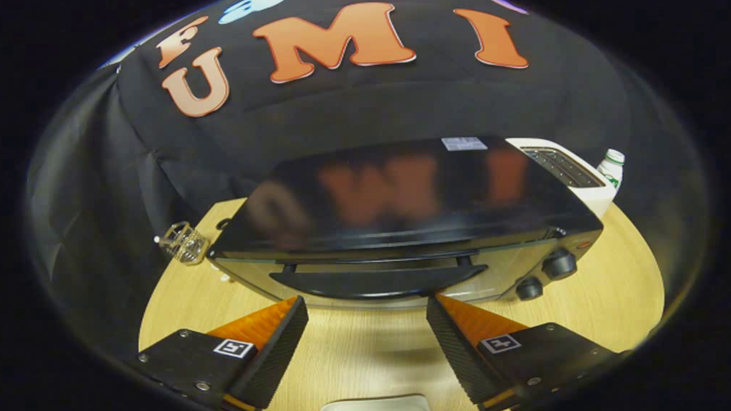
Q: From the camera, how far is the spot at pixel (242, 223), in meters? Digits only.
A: 0.238
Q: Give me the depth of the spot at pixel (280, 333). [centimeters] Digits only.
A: 9.6
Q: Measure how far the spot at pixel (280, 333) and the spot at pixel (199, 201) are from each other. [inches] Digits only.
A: 46.4
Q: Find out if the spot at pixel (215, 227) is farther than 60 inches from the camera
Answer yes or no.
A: no
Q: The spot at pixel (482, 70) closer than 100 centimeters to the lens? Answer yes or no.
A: yes
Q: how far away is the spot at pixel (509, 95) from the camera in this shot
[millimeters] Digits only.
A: 564
